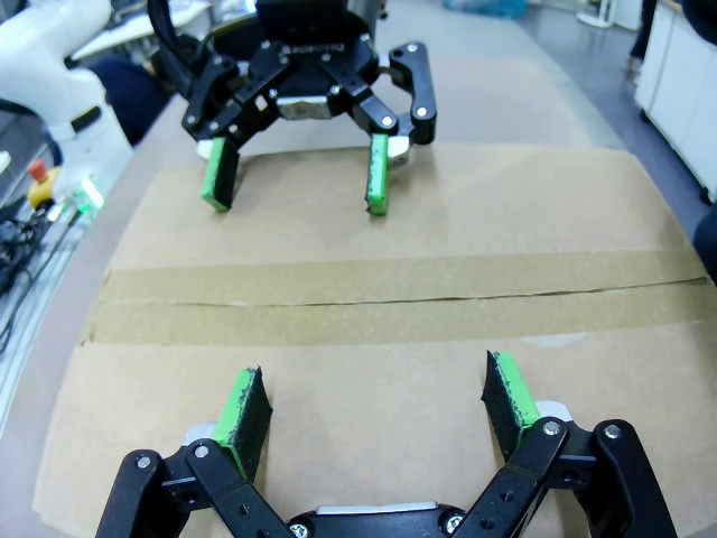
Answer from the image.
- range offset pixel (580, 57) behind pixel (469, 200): 88.8 inches.
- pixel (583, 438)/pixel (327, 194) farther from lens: Pixel (327, 194).
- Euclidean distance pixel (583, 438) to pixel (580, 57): 132.5 inches.
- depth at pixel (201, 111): 8.6 inches.
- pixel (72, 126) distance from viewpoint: 18.3 inches.
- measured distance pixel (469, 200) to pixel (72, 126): 22.5 inches.
